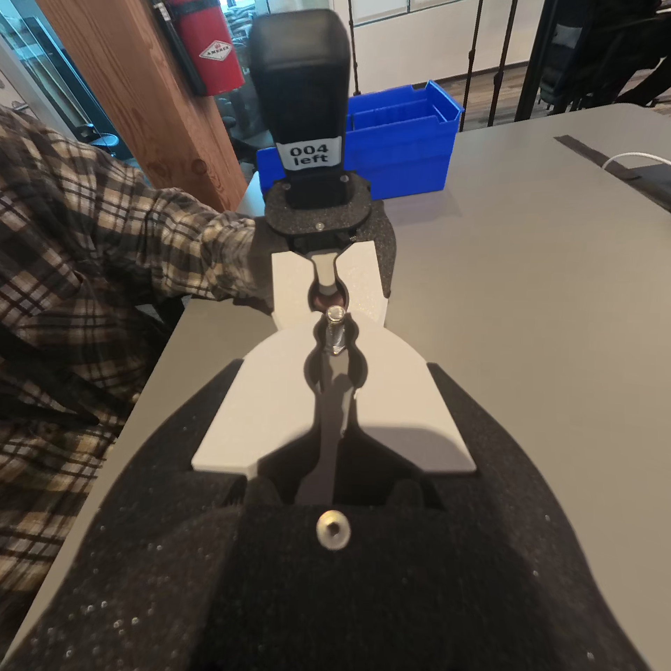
<question>Which is the closer of the two, the bolt at (334, 336) or the wooden post at (145, 91)?</question>
<answer>The bolt.</answer>
<question>From the camera, how far is the fire extinguisher at (210, 47)? In centimeters, please.</question>
<answer>Around 54.7 centimeters.</answer>
<question>What is the distance between the camera and the point at (293, 539)? In centimeters, please.</question>
<answer>Around 4.8 centimeters.</answer>
<question>I need to know if the point at (244, 187) is closer than 200 centimeters to the camera. Yes or no?</question>
<answer>Yes.</answer>
<question>Estimate depth: the point at (142, 140). In centimeters, please.</question>
<answer>Around 62.8 centimeters.</answer>
